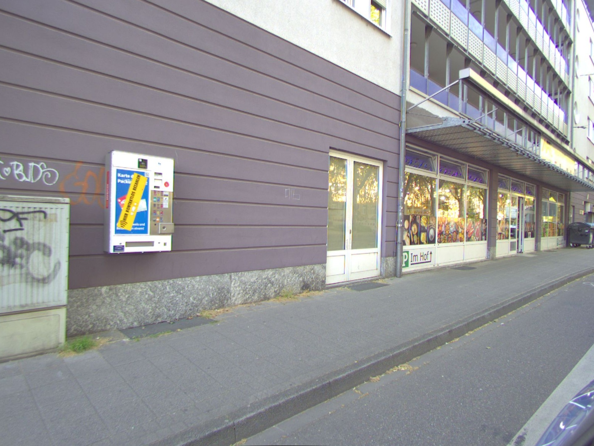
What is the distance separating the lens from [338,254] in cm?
699

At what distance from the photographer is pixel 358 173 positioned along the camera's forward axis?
7.46 m

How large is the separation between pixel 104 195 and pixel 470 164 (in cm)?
1140

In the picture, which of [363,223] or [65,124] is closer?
[65,124]

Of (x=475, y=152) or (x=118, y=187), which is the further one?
(x=475, y=152)

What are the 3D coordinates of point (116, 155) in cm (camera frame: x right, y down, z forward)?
(-187, -67, 374)

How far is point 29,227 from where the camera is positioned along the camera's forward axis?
317 cm

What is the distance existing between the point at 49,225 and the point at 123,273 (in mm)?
990

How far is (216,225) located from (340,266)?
295 cm

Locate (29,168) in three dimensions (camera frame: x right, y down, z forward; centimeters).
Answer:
(-254, -49, 341)

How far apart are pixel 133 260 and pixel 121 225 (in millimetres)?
528

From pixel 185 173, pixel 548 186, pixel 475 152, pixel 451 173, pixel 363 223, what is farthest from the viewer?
pixel 548 186

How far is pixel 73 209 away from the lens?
370 centimetres

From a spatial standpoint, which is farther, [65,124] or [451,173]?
[451,173]

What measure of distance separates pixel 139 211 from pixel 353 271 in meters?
4.58

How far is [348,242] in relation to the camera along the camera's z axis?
7207 mm

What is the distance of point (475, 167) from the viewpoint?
40.9 ft

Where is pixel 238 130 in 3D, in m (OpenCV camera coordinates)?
(-0.83, -1.25, 5.14)

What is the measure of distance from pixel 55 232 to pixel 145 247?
0.88 metres

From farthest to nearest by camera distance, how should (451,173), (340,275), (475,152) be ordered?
(451,173) > (475,152) > (340,275)

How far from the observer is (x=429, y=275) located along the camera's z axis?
849cm

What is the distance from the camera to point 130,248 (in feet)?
12.7

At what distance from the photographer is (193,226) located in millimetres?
4680
